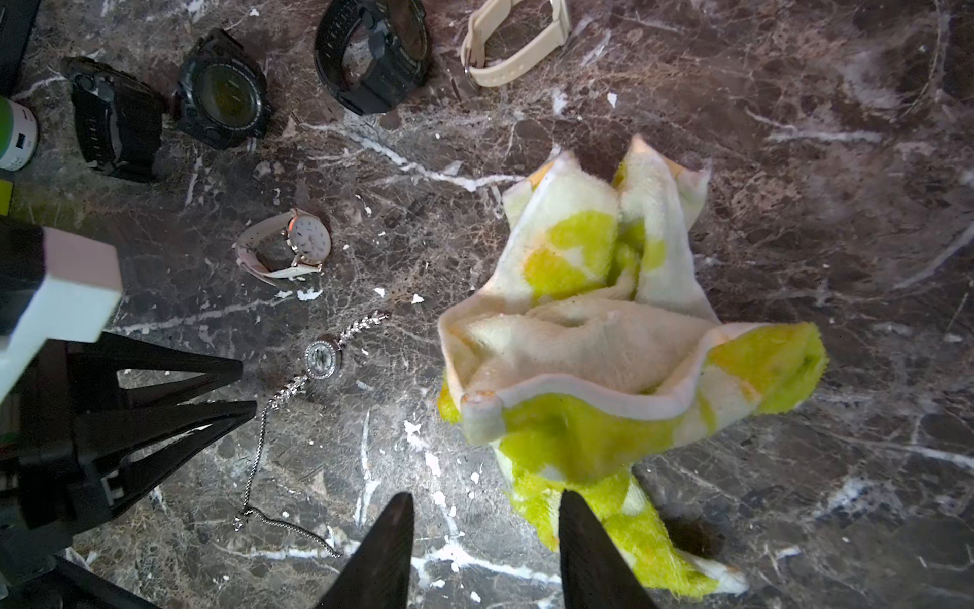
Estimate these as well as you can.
Edge to edge, the white-strapped watch seen at (310,239) spans 4.7 cm.
The estimate for the length of the white-strapped watch seen at (310,239) is 6.9 cm.
The distance between the lens and the crumpled yellow-and-white cloth seen at (607,343) is 12.9 cm.
The camera's distance to the white-strapped watch seen at (310,239) comes out to 22.9 cm.
